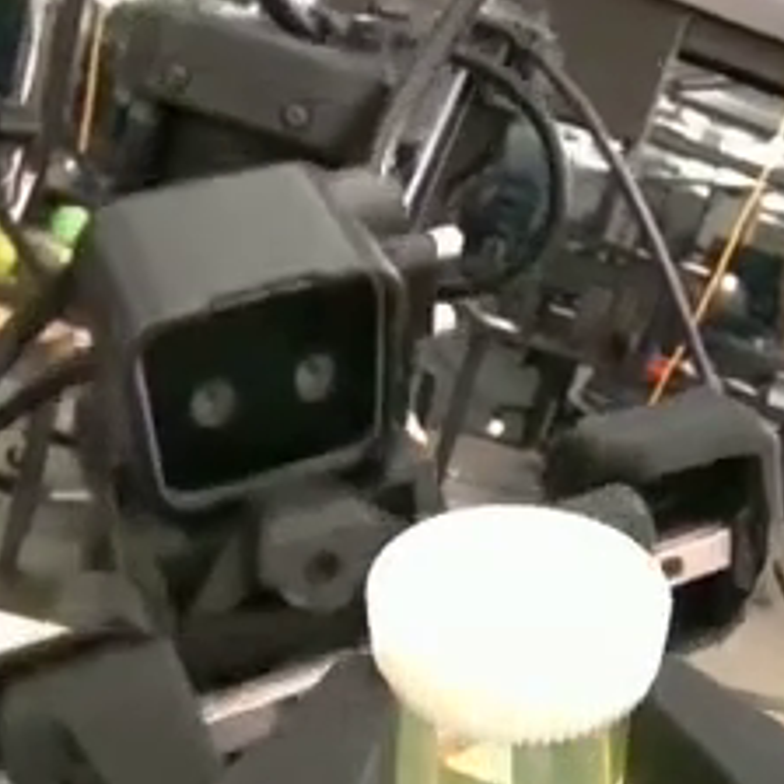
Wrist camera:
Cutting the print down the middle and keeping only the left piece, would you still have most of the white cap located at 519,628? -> No
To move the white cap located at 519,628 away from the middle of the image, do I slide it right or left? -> Right
